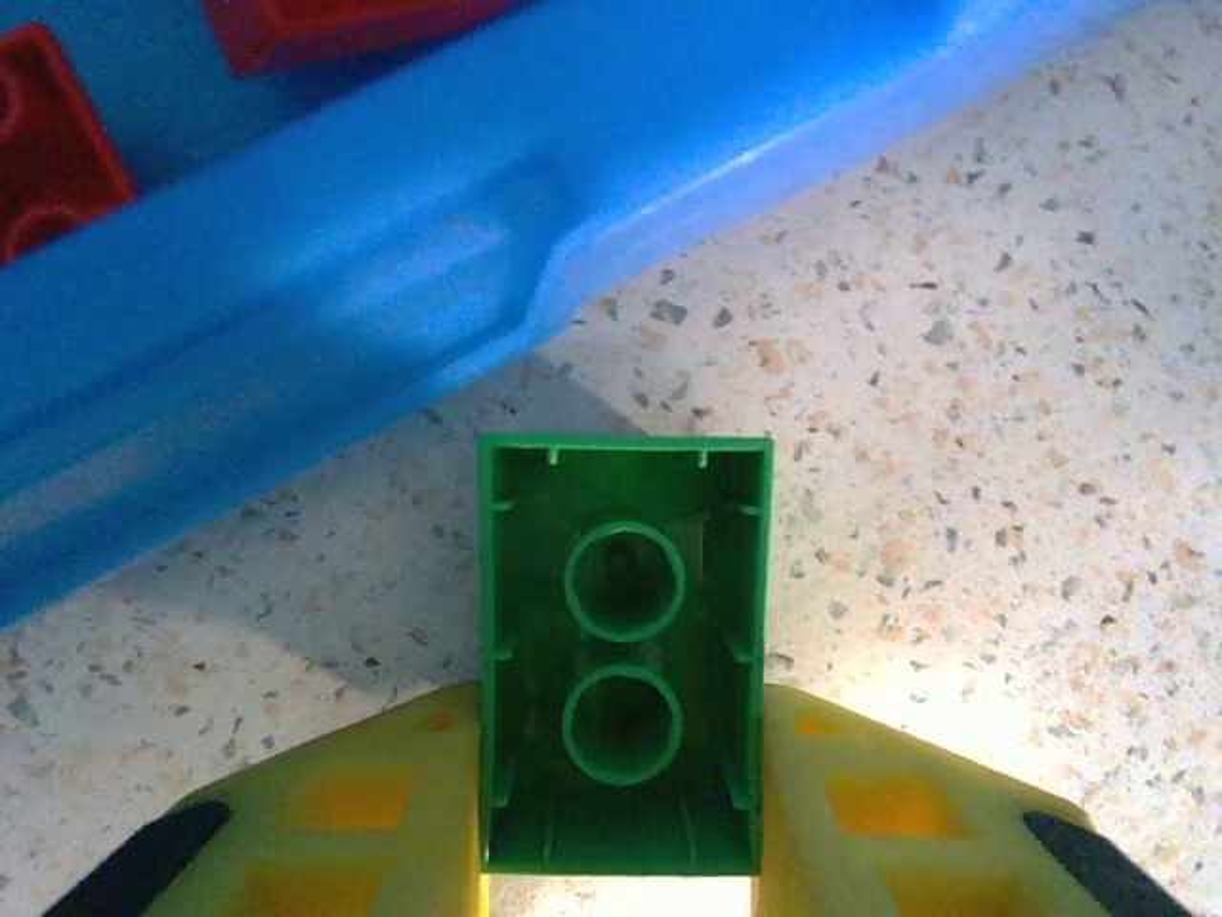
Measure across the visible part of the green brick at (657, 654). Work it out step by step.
Physical size ≈ 3.1 cm
Edge pixels: (481, 652), (762, 656)
Size in the image = sqrt((762 - 481)^2 + (656 - 652)^2) = 281 px
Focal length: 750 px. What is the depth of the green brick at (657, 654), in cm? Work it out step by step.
Distance = focal length * physical size / size in the image = 750 * 3.1 / 281 = 8.3 cm
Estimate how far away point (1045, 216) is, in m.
0.110
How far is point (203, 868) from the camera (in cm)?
5.7
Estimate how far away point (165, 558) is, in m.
0.098
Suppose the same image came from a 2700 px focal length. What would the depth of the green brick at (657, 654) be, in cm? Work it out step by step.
Distance = focal length * physical size / size in the image = 2700 * 3.1 / 281 = 29.8 cm
